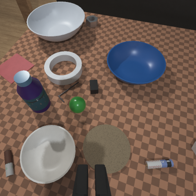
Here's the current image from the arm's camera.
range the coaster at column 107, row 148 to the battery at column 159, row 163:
0.10 metres
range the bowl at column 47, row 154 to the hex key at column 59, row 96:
0.14 metres
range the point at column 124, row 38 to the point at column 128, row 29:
0.05 metres
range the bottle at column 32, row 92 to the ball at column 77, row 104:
0.10 metres
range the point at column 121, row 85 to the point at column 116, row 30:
0.24 metres
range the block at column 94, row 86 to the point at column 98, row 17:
0.33 metres
